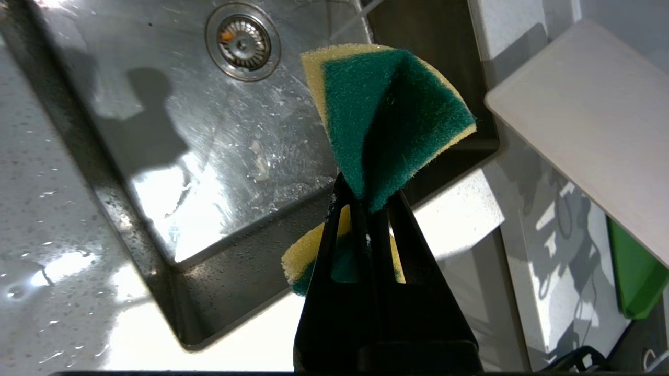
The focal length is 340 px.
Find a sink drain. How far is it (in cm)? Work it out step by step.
Position in the image: (242, 37)
Edge pixels: (206, 41), (279, 41)
Span in the image = 279 - 206 = 73 px
Real span ~ 11.3 cm
Distance = focal length * real span / span in the image = 340 * 11.3 / 73 = 52.6 cm
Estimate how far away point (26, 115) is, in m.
0.232
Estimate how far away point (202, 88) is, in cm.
49.2
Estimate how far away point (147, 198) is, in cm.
46.0
